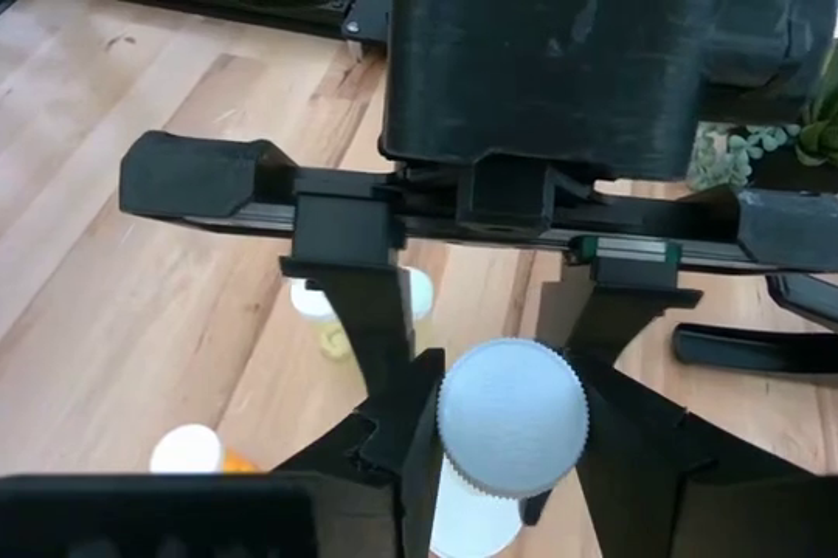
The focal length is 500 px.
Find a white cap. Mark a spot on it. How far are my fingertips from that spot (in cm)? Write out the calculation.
Where the fingertips would meet: at (511, 368), depth ≈ 10.9 cm
White cap: at (512, 397), depth ≈ 8.2 cm
Ahead = object depth − fingertip depth = 8.2 − 10.9 = -2.7 cm
Right of the fingertips ≈ -0.2 cm
Down from the fingertips ≈ 0.0 cm
Total distance = √(ahead² + right² + down²) = √((-2.7)² + (-0.2)² + 0.0²) = 2.7 cm
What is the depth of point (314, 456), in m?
0.061
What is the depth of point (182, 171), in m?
0.113
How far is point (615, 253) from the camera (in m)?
0.126
